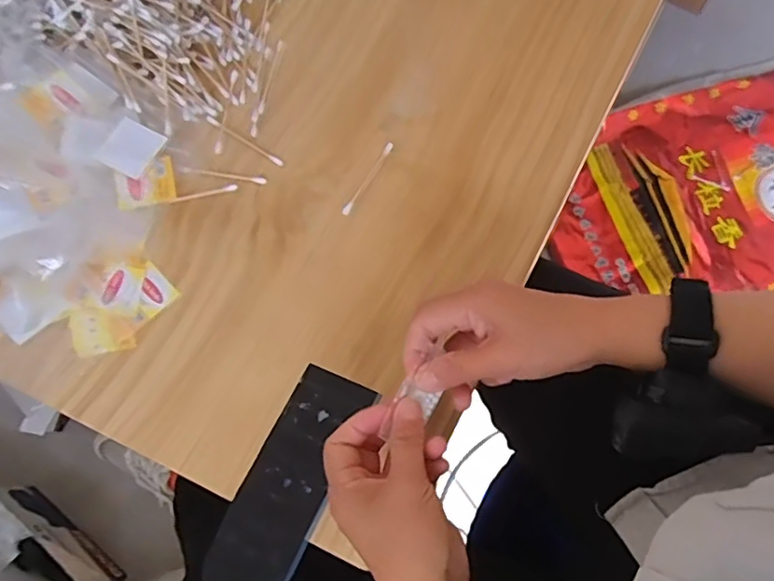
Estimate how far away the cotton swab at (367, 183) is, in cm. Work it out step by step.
Endpoints: (393, 142), (343, 215)
True size ~ 7.2 cm
Size in pixels = sqrt((393 - 343)**2 + (215 - 142)**2) = 88 px
Focal length ~ 570 px
Depth = focal length * true size / size in pixels = 570 * 7.2 / 88 = 46.6 cm
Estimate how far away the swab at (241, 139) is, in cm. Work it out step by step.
Endpoints: (208, 118), (283, 164)
True size ~ 7.3 cm
Size in pixels = sqrt((283 - 208)**2 + (164 - 118)**2) = 88 px
Depth = focal length * true size / size in pixels = 570 * 7.3 / 88 = 47.3 cm
